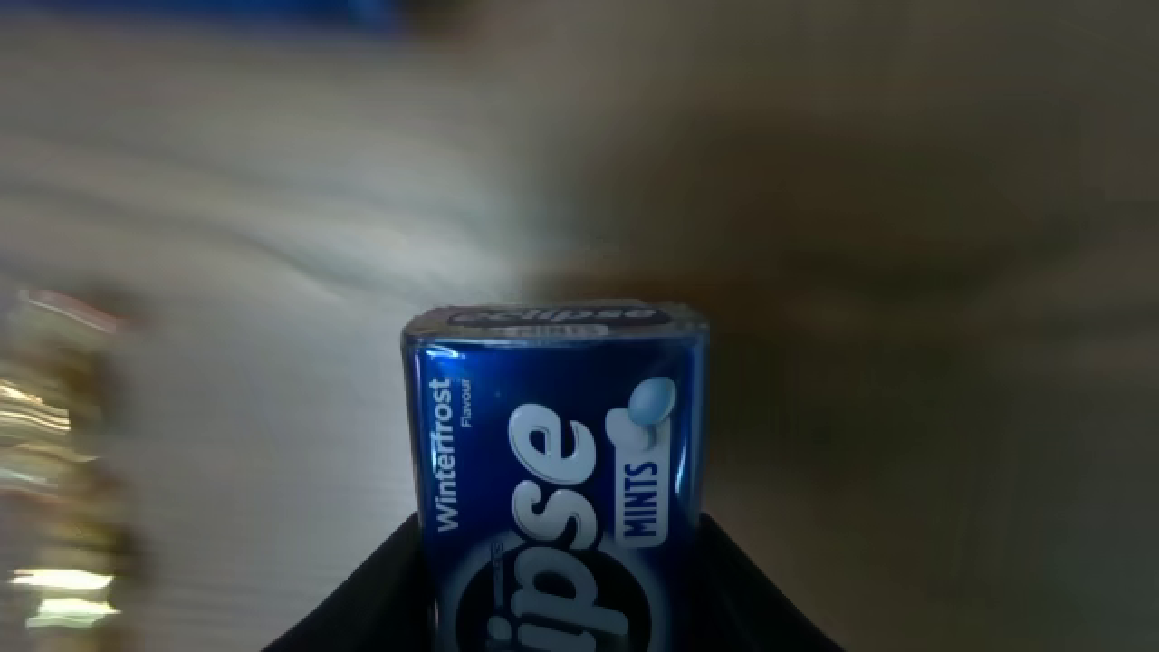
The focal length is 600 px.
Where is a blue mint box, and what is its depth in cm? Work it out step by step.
Location: (556, 473)
Edge pixels: (415, 476), (699, 476)
Size in the image = 699 − 415 = 284 px
Physical size ≈ 3.6 cm
Depth = focal length × physical size / size in the image = 600 × 3.6 / 284 = 7.6 cm
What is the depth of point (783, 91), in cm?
14.6
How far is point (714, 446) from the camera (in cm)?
16.0
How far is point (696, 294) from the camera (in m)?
0.154
